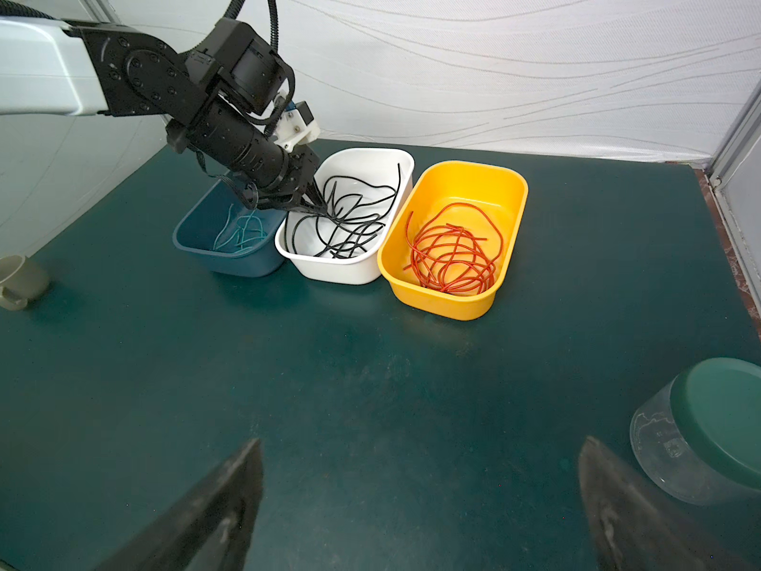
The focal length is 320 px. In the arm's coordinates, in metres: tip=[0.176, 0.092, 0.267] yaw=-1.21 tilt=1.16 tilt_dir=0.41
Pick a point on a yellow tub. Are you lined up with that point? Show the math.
Yellow tub: at (442, 303)
Going straight down, the gripper lands at: (446, 525)
Error right in the image ≈ 0.009 m
Error up in the image ≈ 0.196 m
Image right, in the arm's axes = (cos(yaw), sin(yaw)) = (cos(-1.21), sin(-1.21)) = (0.353, -0.936)
Image up, in the arm's axes = (-sin(yaw), cos(yaw)) = (0.936, 0.353)
Move = error right × image right + error up × image up = 0.009 × (0.353, -0.936) + 0.196 × (0.936, 0.353) = (0.187, 0.061) m
Target = tip + move = (0.176, 0.092) + (0.187, 0.061) = (0.363, 0.153) m
Length of the move = √(0.187² + 0.061²) = 0.197 m
Lined up (within 0.02 m)? 0.197 ≥ 0.02, so no
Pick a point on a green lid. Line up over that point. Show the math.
Green lid: at (729, 429)
Going straight down, the gripper lands at: (446, 525)
Error right in the image ≈ 0.199 m
Error up in the image ≈ 0.040 m
Image right, in the arm's axes = (cos(yaw), sin(yaw)) = (cos(-1.21), sin(-1.21)) = (0.353, -0.936)
Image up, in the arm's axes = (-sin(yaw), cos(yaw)) = (0.936, 0.353)
Move = error right × image right + error up × image up = 0.199 × (0.353, -0.936) + 0.040 × (0.936, 0.353) = (0.108, -0.172) m
Target = tip + move = (0.176, 0.092) + (0.108, -0.172) = (0.284, -0.080) m
Length of the move = √(0.108² + (-0.172)²) = 0.203 m
Already lined up (within 0.02 m)? 0.203 ≥ 0.02, so no
